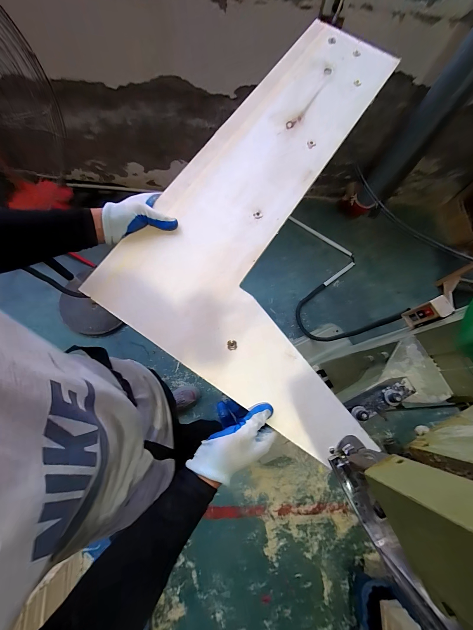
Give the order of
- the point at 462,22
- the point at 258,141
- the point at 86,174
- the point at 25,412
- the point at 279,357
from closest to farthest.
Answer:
the point at 25,412 < the point at 279,357 < the point at 258,141 < the point at 462,22 < the point at 86,174

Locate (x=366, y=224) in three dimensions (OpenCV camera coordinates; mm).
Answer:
(862, -597, 1669)

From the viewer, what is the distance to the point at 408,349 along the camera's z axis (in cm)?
60.6

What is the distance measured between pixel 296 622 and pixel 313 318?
4.572 ft

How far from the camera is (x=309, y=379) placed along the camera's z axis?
402 millimetres

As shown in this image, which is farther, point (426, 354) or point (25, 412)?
point (426, 354)

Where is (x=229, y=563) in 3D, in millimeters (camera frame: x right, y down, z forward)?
(-33, 1123, 1137)

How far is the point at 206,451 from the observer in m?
0.36

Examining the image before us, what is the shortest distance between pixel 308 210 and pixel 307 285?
1.953ft

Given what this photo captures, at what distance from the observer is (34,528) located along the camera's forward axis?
198mm

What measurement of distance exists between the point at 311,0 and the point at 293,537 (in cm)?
216.9

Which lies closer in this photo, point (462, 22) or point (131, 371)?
point (131, 371)

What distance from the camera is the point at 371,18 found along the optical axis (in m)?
0.96

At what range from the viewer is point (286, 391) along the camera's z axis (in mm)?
400

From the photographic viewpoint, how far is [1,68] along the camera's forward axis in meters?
1.17

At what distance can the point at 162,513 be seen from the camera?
0.32 metres

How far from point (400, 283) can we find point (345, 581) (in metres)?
1.58

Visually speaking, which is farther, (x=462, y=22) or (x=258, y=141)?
(x=462, y=22)

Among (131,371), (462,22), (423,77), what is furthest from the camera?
(423,77)

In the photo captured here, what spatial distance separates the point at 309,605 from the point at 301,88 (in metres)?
1.87

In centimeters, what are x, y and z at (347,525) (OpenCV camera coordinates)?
(53.4, 101.2, 121.1)

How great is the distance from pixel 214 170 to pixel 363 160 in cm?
144.3

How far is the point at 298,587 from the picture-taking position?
112.6 centimetres
